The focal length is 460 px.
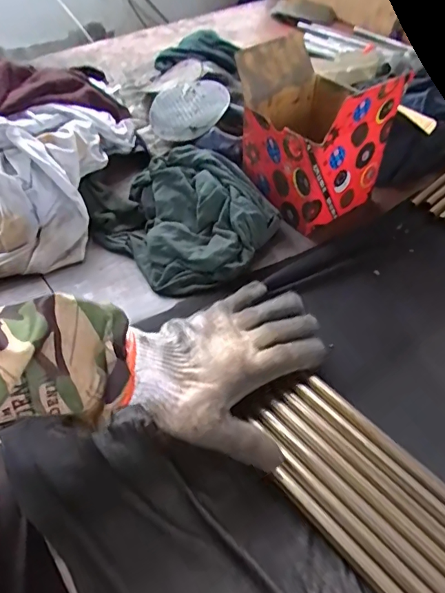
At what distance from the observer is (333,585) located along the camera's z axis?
1.059 feet

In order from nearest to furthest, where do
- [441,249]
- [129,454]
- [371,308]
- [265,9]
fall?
1. [129,454]
2. [371,308]
3. [441,249]
4. [265,9]

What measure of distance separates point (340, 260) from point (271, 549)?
0.317 meters

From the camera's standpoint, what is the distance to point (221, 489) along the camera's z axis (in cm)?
37.9

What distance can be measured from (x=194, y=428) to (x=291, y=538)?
4.29 inches

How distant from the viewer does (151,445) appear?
39.8 cm

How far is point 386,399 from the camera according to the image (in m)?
0.426

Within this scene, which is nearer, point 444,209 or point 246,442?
point 246,442

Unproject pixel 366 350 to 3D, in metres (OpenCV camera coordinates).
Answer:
(0.140, 0.053, 0.453)

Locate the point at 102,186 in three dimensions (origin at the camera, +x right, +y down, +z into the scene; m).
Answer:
(-0.155, -0.141, 0.600)

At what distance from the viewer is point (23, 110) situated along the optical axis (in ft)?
1.862

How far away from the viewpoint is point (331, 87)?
2.066 feet

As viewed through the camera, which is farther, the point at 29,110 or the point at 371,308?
the point at 29,110

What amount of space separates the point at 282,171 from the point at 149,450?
349mm

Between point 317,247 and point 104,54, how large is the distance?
0.694 m

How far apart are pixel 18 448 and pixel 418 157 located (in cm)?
59.9

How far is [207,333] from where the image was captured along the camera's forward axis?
1.267 ft

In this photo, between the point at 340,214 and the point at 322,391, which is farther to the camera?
the point at 340,214

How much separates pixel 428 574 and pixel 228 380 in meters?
0.194

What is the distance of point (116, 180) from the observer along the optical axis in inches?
24.92

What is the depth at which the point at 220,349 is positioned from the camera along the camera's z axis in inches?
14.81

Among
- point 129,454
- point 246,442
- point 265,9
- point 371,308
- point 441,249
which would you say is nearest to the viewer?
point 246,442

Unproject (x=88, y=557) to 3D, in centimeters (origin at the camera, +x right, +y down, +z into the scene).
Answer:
(-9.7, 18.8, 33.6)
